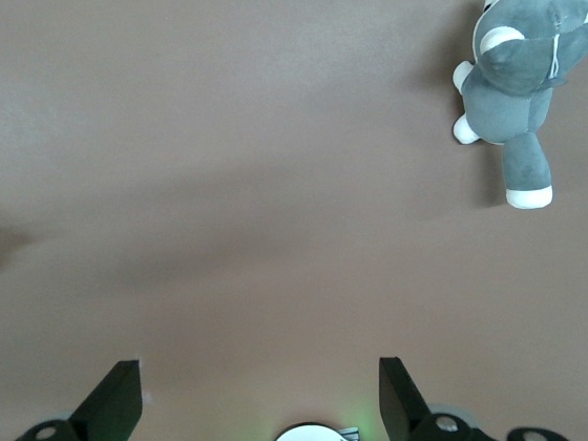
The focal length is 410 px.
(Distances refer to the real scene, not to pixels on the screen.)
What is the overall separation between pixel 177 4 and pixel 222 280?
0.40 m

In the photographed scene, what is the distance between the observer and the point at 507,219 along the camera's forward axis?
626mm

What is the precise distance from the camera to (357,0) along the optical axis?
0.54 meters

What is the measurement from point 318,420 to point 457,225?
0.42 metres

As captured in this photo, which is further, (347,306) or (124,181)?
(347,306)

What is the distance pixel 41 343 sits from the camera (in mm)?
667

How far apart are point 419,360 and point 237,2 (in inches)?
24.48

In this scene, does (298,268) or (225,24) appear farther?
(298,268)

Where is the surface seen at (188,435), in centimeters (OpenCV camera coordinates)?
(-19.0, 38.7, 72.6)

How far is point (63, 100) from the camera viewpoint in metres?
0.56

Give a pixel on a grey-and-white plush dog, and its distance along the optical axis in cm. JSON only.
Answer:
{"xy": [521, 80], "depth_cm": 44.5}

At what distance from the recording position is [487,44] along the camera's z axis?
42.2 centimetres

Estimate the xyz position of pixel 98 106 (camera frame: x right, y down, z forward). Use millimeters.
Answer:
(-277, -161, 565)

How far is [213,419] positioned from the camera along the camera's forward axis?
28.27 inches

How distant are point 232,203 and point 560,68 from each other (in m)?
0.44

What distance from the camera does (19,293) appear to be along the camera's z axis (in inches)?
25.22

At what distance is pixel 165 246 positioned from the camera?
2.052 feet
